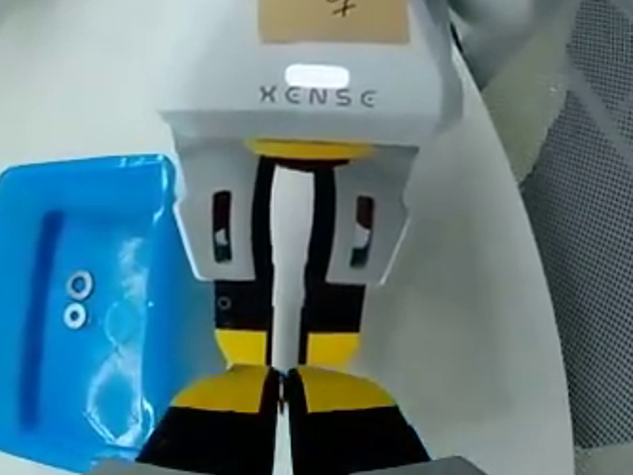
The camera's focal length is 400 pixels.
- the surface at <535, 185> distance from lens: 0.33 metres
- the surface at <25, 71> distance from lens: 0.30 metres
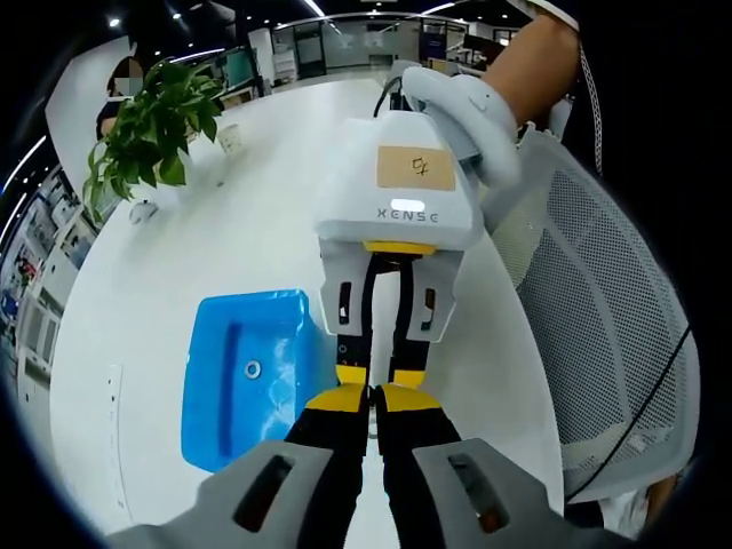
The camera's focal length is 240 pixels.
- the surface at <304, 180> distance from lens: 0.41 metres
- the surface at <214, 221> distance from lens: 0.36 metres
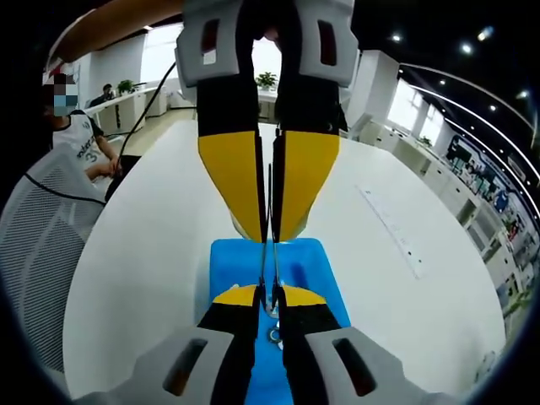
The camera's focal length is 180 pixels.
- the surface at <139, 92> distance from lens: 2.08 metres
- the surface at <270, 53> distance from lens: 2.69 metres
